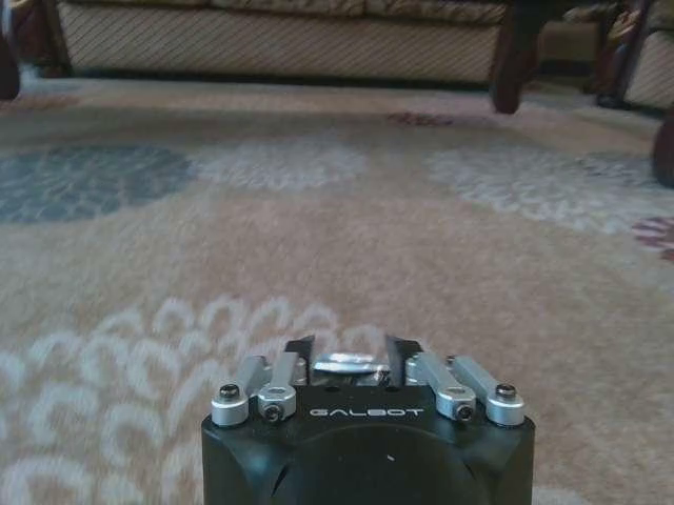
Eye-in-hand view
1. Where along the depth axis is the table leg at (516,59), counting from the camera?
1.243 meters
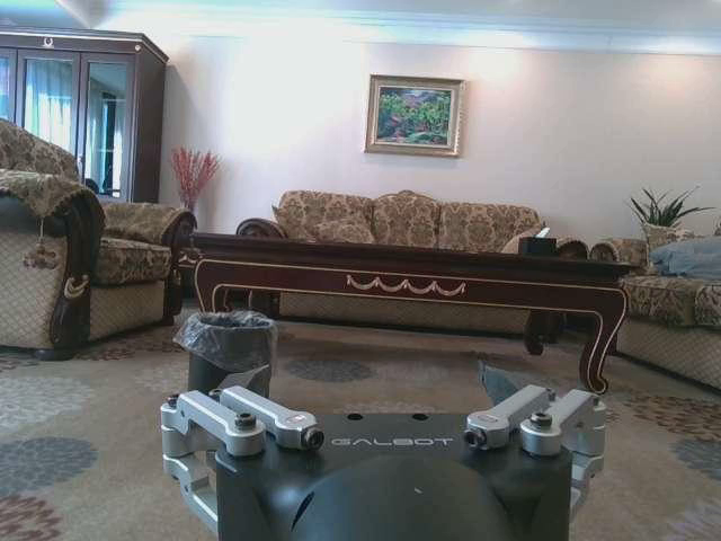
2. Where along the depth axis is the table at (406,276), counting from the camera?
1.693 meters
